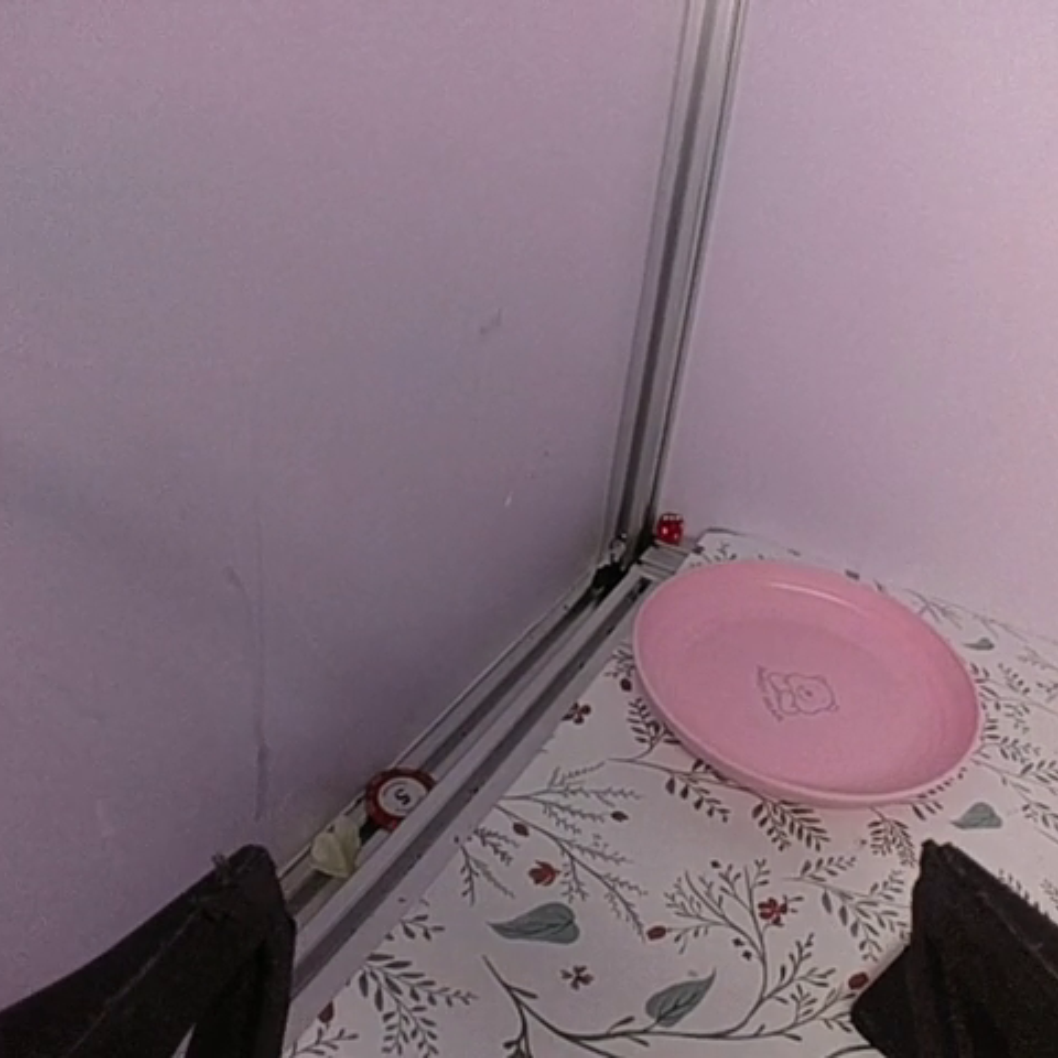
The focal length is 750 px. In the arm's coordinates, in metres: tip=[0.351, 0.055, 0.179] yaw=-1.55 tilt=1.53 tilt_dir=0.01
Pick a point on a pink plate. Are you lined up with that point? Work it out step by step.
Pink plate: at (812, 688)
Where the gripper would land if lowered straight down: below the image
Error right in the image: about 0.145 m
Error up in the image: about 0.252 m
Image right, in the arm's axes = (cos(yaw), sin(yaw)) = (cos(-1.55), sin(-1.55)) = (0.021, -1.000)
Image up, in the arm's axes = (-sin(yaw), cos(yaw)) = (1.000, 0.021)
Move = error right * image right + error up * image up = 0.145 * (0.021, -1.000) + 0.252 * (1.000, 0.021) = (0.255, -0.140) m
Goal = tip + move = (0.351, 0.055) + (0.255, -0.140) = (0.606, -0.085) m
Distance to move = sqrt(0.255^2 + (-0.140)^2) = 0.291 m
Lined up (within 0.02 m)? 0.291 >= 0.02, so no
